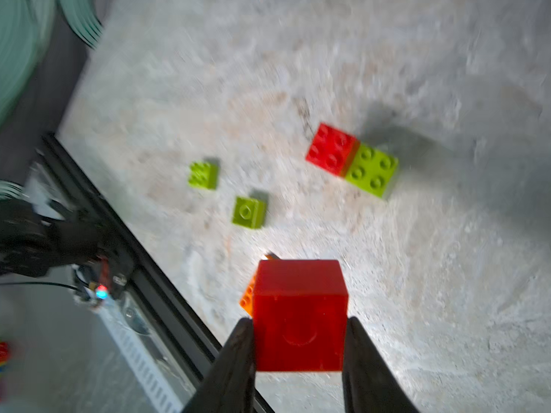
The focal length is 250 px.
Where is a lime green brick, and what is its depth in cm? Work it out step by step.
Position in the image: (203, 170)
Edges: (190, 173), (217, 177)
Size in pixels = sqrt((217 - 190)**2 + (177 - 173)**2) = 27 px
Real size ~ 3.2 cm
Distance = focal length * real size / size in pixels = 250 * 3.2 / 27 = 29.6 cm
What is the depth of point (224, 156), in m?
0.32
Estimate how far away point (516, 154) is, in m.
0.20
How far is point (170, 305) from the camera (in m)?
0.34
